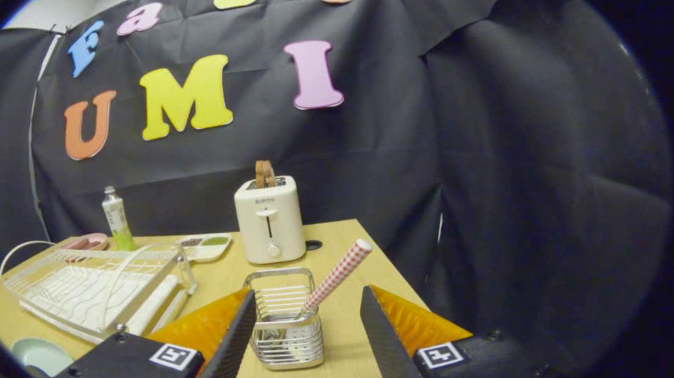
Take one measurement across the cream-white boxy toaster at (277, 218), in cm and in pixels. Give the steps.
Real span ≈ 12.0 cm
Endpoints: (238, 225), (300, 215)
Apparent span = √((300 - 238)² + (225 - 215)²) = 63 px
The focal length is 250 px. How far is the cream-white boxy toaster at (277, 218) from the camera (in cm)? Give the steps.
Distance = focal length × real span / apparent span = 250 × 12.0 / 63 = 47.6 cm
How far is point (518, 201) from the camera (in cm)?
43.3
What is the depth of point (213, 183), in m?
0.769
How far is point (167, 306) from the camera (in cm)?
31.8
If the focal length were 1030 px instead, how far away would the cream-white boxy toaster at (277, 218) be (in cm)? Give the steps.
Distance = focal length × real span / apparent span = 1030 × 12.0 / 63 = 196.2 cm
